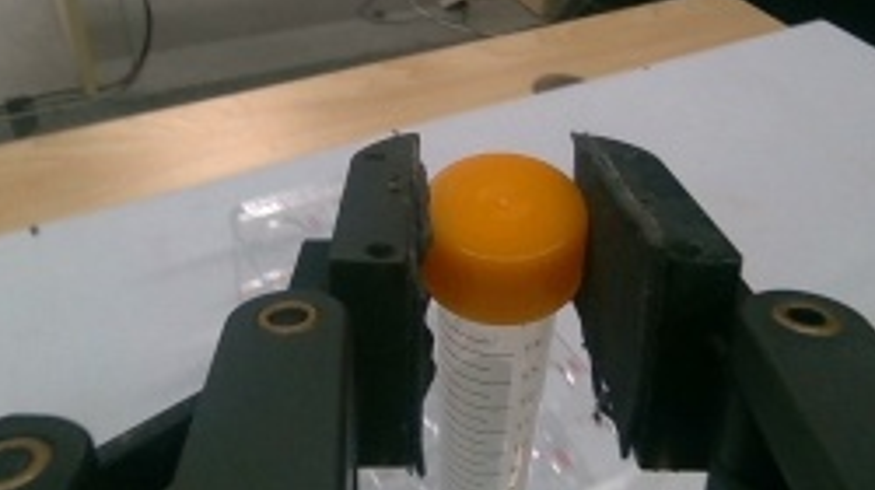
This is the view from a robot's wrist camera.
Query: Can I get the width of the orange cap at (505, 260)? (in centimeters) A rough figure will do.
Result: 2 cm.
